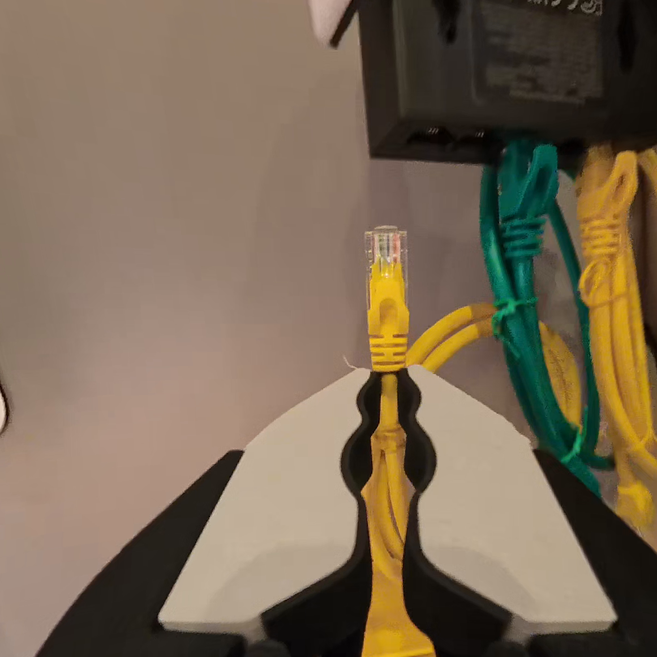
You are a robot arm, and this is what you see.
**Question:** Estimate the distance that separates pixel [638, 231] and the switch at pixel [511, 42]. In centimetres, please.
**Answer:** Around 26.1 centimetres

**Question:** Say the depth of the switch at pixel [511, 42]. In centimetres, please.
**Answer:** Around 12.1 centimetres

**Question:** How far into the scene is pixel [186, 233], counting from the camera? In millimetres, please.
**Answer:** Around 300 millimetres

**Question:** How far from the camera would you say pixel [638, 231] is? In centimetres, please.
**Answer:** Around 31.4 centimetres

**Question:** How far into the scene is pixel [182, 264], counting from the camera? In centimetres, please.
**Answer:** Around 30.3 centimetres

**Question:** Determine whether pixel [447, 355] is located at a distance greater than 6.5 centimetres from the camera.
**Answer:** Yes

